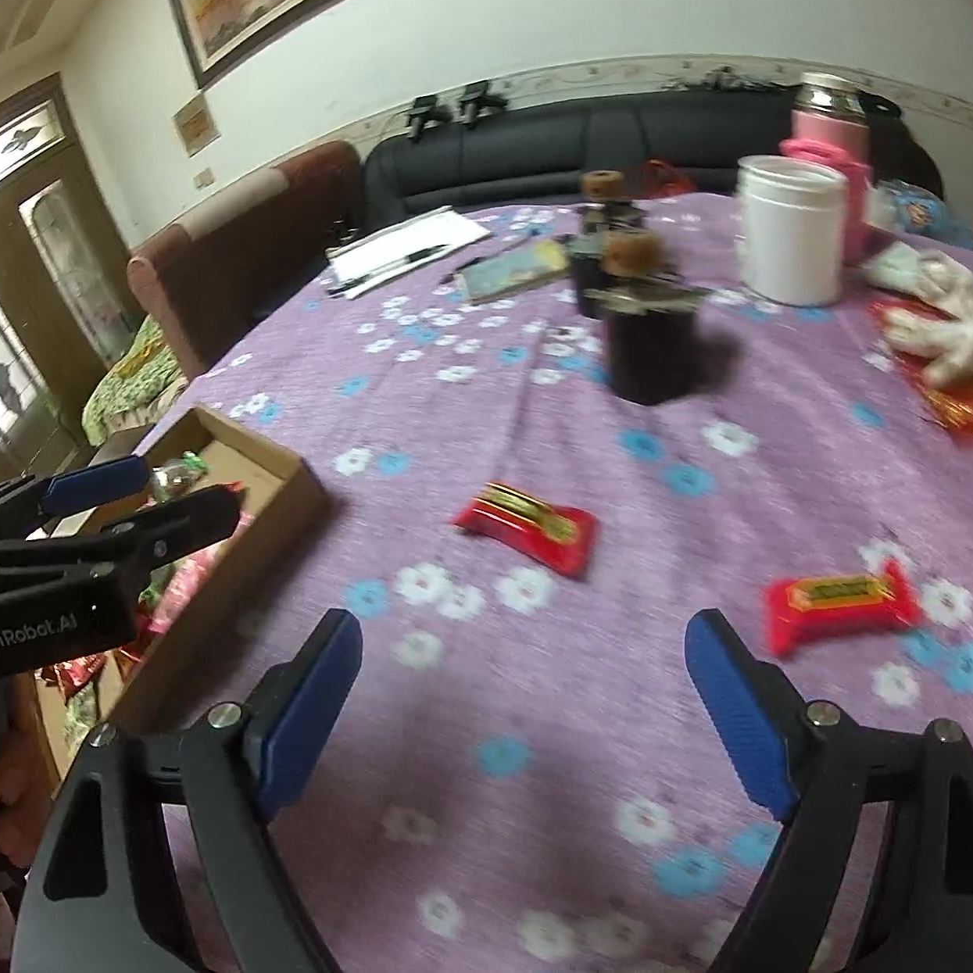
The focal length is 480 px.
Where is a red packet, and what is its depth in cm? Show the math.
Position in the image: (556, 537)
Endpoints: (476, 498), (590, 550)
Size in the image = √((590 − 476)² + (550 − 498)²) = 125 px
Actual size ≈ 5.8 cm
Depth = focal length × actual size / size in the image = 480 × 5.8 / 125 = 22.3 cm
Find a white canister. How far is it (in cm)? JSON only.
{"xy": [794, 202], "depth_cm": 25.4}
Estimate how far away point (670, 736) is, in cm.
15.4
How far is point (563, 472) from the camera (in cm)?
25.0
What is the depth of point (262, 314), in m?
1.237
